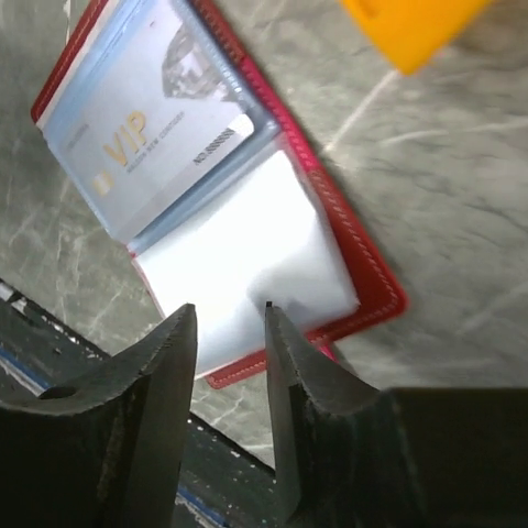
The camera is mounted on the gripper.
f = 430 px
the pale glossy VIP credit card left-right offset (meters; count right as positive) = -0.026
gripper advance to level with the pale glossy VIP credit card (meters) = 0.061
